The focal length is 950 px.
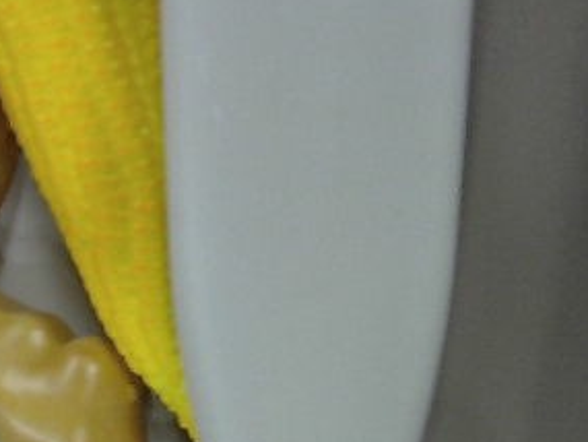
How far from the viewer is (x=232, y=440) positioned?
0.11m

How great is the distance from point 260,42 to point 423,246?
0.03 m

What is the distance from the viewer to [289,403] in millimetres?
108

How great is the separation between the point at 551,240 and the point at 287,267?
11.2 centimetres

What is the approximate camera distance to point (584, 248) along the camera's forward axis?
7.93 inches

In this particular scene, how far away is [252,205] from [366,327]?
0.02m

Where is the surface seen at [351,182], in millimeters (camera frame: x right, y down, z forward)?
(6, -4, 105)

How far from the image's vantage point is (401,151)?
0.11 m

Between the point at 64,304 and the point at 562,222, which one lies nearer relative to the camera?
the point at 562,222

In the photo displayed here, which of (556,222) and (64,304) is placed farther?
(64,304)

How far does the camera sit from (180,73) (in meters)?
0.10

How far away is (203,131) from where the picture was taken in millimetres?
104

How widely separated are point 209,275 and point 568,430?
0.13 m

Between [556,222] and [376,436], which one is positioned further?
[556,222]

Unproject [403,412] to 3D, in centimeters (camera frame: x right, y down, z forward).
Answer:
(1.3, 2.2, 11.0)

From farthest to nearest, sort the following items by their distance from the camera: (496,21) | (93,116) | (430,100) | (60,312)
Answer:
(60,312) → (496,21) → (93,116) → (430,100)

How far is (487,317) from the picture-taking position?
20.9 centimetres

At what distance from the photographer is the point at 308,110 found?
0.10m

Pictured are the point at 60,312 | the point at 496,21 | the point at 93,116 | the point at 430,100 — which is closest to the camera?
the point at 430,100

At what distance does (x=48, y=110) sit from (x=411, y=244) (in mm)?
102

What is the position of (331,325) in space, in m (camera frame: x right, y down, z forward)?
(0.004, 0.012, 0.107)

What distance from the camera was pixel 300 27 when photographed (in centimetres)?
10.2

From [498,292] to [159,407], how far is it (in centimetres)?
8.4
